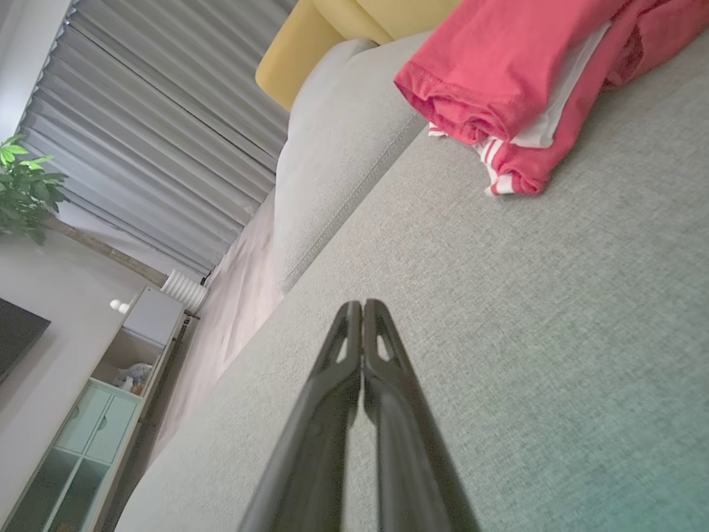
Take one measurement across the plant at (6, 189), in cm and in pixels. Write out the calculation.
Actual size: about 68.9 cm
Endpoints: (2, 142), (10, 236)
Size in pixels = sqrt((10 - 2)^2 + (236 - 142)^2) = 94 px
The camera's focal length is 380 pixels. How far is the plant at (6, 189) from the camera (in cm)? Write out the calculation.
Depth = focal length * actual size / size in pixels = 380 * 68.9 / 94 = 278.5 cm
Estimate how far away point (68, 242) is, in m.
3.183
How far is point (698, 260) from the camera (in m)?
0.125
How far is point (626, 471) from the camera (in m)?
0.114
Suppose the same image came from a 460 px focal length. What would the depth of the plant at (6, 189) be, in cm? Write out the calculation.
Depth = focal length * actual size / size in pixels = 460 * 68.9 / 94 = 337.2 cm
